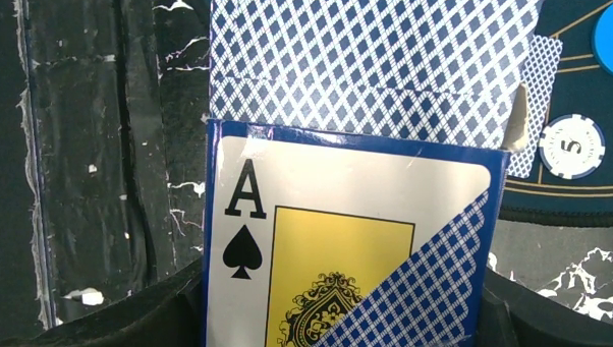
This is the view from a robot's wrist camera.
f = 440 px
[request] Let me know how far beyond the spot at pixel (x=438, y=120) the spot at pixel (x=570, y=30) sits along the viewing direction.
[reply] Approximately 6.7 inches.
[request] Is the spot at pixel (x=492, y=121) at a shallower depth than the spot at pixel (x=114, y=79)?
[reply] Yes.
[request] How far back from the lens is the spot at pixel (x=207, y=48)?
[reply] It's 11.9 inches away.
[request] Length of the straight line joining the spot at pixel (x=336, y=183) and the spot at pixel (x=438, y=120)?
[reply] Just about 1.0 inches.
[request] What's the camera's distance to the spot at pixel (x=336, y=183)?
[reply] 3.7 inches or so.
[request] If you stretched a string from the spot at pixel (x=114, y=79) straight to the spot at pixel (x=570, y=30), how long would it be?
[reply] Approximately 11.9 inches.
